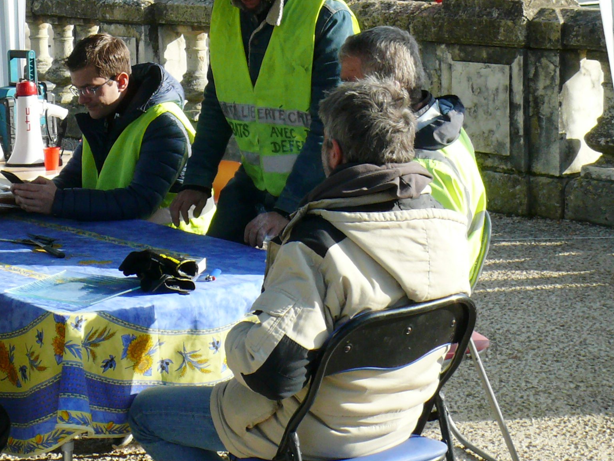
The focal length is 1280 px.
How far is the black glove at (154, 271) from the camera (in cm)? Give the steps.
Edges: (118, 267), (195, 286)
Physical span: about 20.1 cm
Span in pixels = sqrt((195 - 118)^2 + (286 - 267)^2) = 79 px
Distance from the camera = focal length * physical span / span in pixels = 1280 * 20.1 / 79 = 325.7 cm
